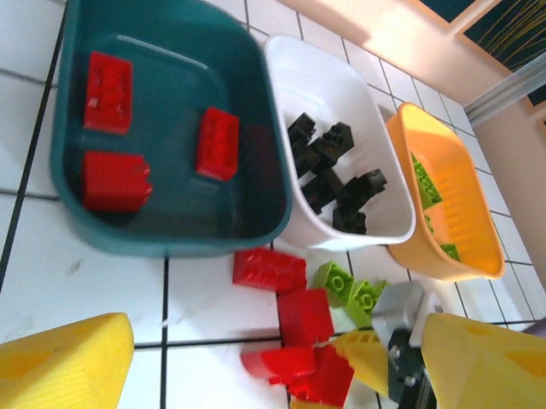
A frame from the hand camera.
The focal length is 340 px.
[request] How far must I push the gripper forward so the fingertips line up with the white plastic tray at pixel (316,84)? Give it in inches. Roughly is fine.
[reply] 16 in or so.
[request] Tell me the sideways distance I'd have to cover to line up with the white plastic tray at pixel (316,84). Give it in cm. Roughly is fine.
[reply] It comes to 5 cm right.
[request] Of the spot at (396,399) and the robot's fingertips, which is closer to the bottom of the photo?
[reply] The spot at (396,399) is closer to the bottom edge than the robot's fingertips.
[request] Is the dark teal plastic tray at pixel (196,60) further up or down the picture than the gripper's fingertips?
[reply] The dark teal plastic tray at pixel (196,60) is further up in the picture.
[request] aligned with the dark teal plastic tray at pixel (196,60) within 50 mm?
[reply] No
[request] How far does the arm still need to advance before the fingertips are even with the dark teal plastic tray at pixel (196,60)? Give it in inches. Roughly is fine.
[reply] 13 in in the pointing direction.
